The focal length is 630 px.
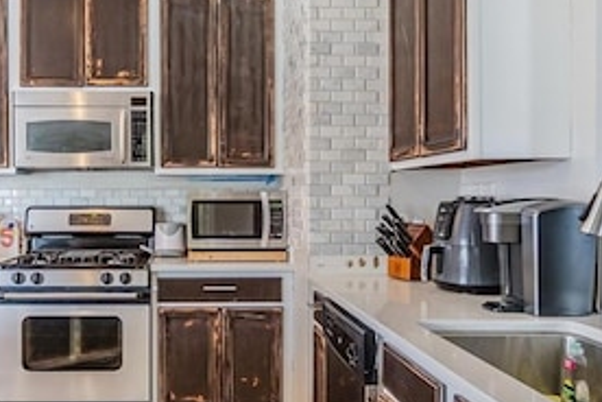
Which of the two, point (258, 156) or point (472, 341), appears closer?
point (472, 341)

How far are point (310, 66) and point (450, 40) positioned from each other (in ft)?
2.85

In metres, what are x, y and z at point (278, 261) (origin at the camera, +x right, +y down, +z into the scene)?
(-0.14, 0.32, 3.43)

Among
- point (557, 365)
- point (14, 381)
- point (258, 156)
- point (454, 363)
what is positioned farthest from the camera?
point (258, 156)

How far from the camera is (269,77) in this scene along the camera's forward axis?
3617 millimetres

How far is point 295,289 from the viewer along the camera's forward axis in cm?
329

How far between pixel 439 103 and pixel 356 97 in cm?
76

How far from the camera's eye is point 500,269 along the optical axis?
2.26 metres

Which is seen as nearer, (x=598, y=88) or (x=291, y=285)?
(x=598, y=88)

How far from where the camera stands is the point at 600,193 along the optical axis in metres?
1.48

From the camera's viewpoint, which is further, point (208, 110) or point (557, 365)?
point (208, 110)

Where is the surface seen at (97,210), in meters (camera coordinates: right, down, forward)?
(-1.24, 0.06, 3.67)

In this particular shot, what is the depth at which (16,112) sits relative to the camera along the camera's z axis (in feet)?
11.1

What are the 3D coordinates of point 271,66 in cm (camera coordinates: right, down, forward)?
(-19, -76, 362)

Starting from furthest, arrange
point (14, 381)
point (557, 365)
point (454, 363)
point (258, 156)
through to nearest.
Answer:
point (258, 156)
point (14, 381)
point (557, 365)
point (454, 363)

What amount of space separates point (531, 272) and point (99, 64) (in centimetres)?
252

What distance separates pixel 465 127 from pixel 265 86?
1677 millimetres

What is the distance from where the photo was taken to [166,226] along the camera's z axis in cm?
363

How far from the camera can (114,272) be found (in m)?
3.18

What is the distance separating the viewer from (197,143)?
141 inches

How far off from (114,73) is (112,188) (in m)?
0.73

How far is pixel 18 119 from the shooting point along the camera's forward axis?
3.37 meters

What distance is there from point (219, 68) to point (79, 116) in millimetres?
833
